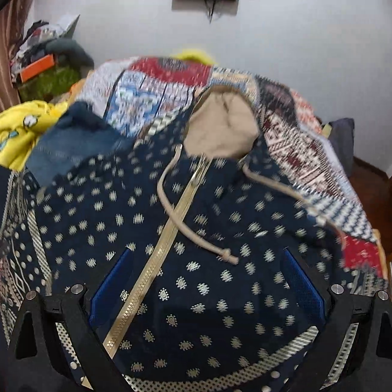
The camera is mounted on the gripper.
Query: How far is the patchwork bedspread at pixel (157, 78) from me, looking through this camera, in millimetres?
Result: Around 436 mm
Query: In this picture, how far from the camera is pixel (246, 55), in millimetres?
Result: Around 891 mm
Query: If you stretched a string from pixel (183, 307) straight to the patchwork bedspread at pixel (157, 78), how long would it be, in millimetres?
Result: Around 524 mm
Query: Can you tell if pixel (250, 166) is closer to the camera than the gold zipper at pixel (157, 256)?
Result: No
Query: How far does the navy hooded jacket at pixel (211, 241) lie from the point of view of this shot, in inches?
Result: Around 6.8 in
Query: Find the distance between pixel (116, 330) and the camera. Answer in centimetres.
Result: Around 12.1 cm
